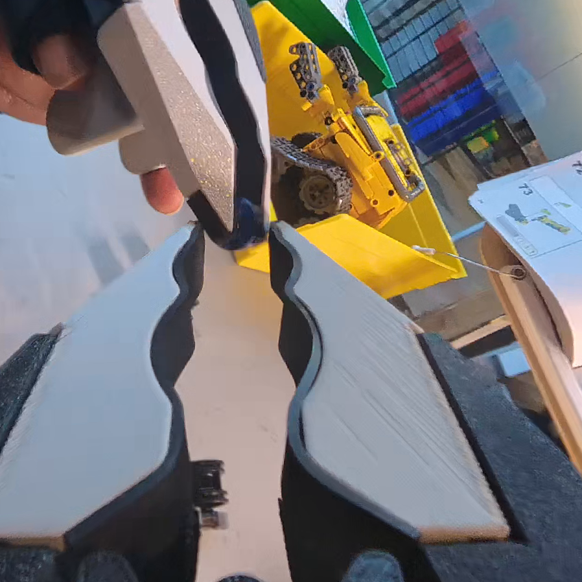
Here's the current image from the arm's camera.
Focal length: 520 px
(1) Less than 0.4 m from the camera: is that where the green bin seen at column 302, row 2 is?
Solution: no
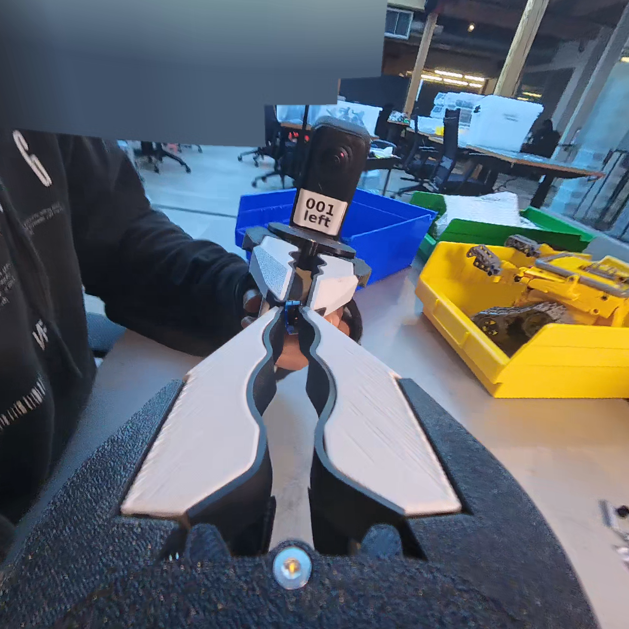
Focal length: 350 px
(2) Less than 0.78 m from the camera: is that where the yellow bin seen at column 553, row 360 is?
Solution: yes
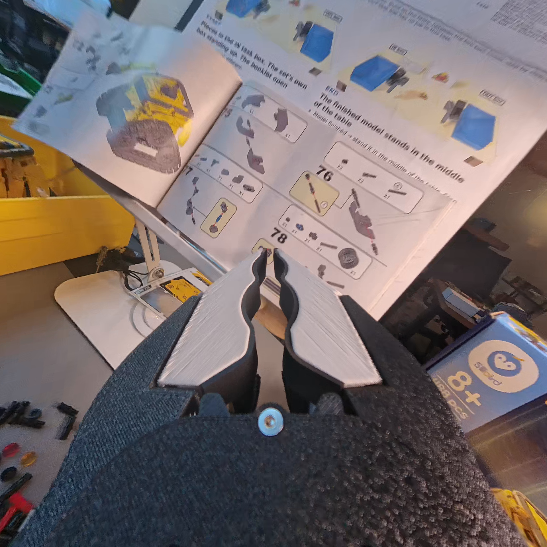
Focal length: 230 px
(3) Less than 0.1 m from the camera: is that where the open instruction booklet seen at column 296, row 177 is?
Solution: no
